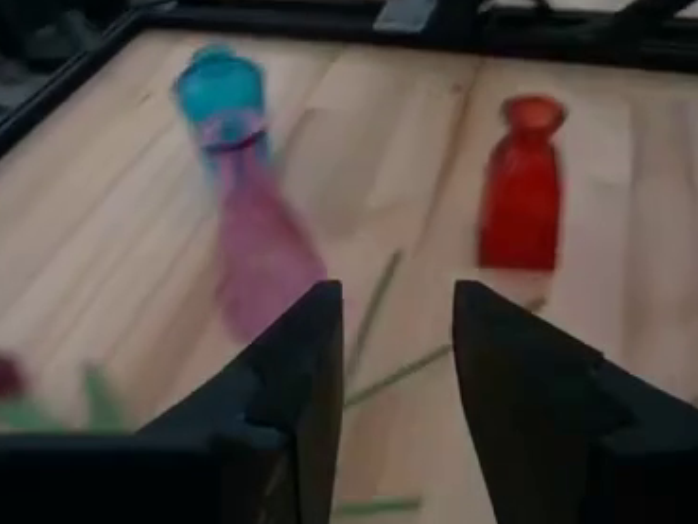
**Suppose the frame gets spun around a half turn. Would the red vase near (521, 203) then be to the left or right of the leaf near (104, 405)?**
left

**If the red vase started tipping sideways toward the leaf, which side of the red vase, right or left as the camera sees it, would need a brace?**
left

